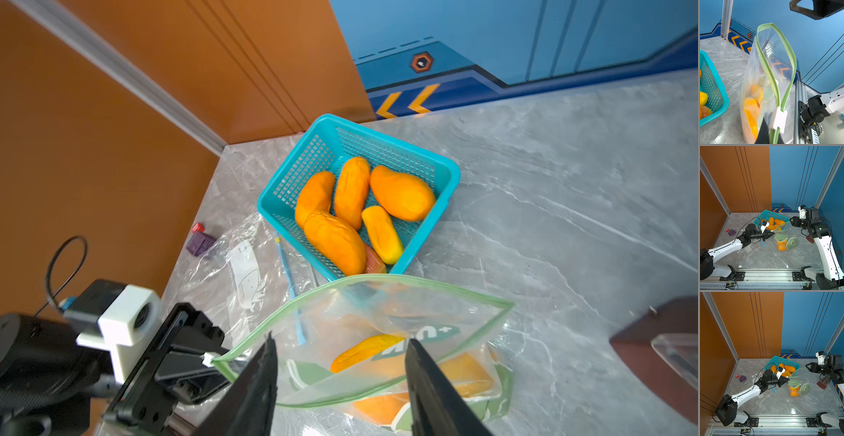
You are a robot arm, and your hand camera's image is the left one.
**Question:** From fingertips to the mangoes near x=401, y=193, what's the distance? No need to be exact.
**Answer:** 15 inches

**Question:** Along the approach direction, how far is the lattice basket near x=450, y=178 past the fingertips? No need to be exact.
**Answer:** 12 inches

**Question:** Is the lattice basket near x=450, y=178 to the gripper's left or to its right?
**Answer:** Right

